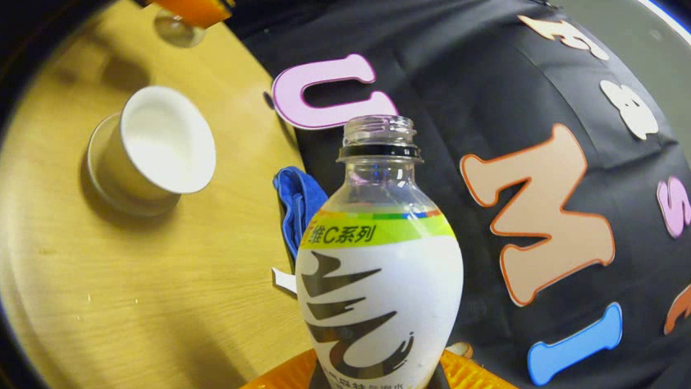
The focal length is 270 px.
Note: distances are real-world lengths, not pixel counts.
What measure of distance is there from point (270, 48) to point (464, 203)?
78.0 cm

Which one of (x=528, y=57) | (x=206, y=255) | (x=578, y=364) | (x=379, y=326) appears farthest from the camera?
(x=528, y=57)

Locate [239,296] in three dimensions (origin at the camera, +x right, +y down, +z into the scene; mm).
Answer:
(-126, 126, 264)

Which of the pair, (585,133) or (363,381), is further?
(585,133)

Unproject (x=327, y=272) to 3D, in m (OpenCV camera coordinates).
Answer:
(-0.005, 0.023, 0.067)

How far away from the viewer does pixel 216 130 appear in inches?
14.75

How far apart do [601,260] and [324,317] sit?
674 millimetres

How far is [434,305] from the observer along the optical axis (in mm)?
65

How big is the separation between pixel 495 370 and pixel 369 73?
0.963 m

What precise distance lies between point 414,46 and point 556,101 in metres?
0.449

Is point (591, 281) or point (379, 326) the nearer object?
point (379, 326)

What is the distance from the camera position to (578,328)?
1.172ft

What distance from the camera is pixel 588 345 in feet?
1.068

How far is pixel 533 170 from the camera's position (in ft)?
1.504

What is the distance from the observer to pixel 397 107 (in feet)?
2.144

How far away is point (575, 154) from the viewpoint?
42.3 cm

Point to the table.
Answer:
(127, 300)

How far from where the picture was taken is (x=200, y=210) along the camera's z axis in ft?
0.900
